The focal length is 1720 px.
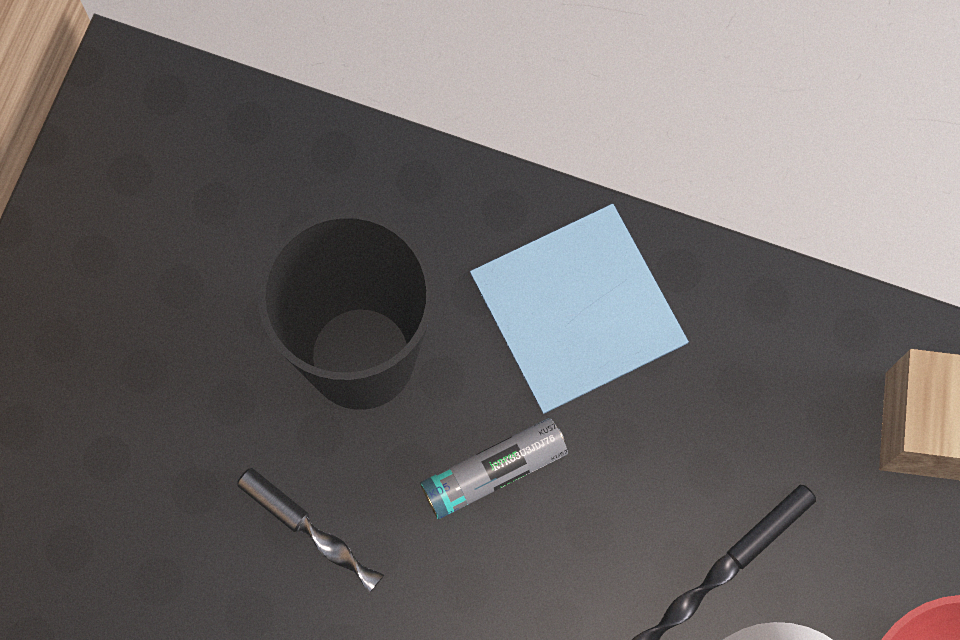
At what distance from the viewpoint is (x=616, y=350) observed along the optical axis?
2.580 ft

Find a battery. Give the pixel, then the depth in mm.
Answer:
[494,468], 755 mm

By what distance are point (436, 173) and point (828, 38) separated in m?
1.060

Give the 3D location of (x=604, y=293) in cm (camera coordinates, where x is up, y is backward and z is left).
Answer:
(1.2, -79.3, -5.7)

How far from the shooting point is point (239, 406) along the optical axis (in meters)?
0.780

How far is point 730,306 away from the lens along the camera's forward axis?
0.795 metres

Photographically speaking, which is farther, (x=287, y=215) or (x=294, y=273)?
(x=287, y=215)

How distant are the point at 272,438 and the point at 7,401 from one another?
0.400ft

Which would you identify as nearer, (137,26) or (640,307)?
(640,307)

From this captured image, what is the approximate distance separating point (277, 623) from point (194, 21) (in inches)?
44.46

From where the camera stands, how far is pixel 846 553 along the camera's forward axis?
76.5cm

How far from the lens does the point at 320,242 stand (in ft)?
2.334

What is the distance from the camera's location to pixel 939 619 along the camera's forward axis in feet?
2.440

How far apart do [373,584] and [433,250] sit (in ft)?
0.518

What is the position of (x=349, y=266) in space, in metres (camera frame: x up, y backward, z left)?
(0.023, -0.741, 0.056)

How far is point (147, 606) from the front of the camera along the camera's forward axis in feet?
2.481

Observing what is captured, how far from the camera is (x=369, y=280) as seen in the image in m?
0.754

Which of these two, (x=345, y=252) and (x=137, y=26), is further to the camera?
(x=137, y=26)
